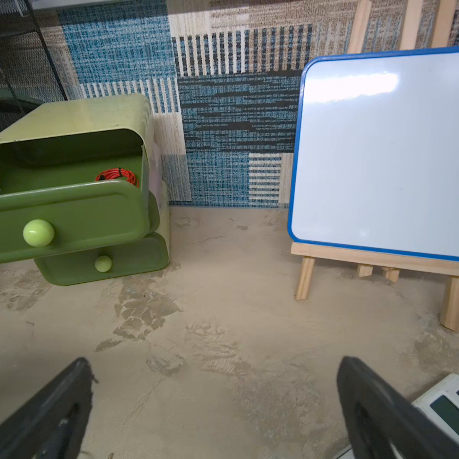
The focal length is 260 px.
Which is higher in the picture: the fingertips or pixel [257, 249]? Pixel [257, 249]
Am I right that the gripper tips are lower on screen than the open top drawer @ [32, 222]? Yes
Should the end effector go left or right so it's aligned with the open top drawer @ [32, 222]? Left
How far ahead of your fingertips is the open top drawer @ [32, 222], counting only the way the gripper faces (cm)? 15.5 centimetres
